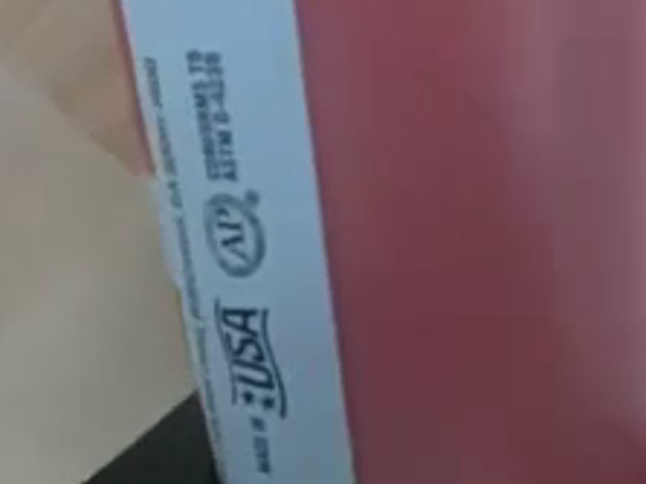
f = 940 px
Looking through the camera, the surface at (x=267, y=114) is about 6.1 cm away.
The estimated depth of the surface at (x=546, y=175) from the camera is 6.1 cm.
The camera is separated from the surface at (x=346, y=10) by 5.8 cm.
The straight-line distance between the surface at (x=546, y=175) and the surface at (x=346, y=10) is 1.7 cm.
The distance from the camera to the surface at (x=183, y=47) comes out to 6.3 cm.
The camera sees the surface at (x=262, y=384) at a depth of 6.9 cm.
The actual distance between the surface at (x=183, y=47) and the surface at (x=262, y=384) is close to 2.4 cm.
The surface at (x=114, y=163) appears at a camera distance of 11.0 cm.
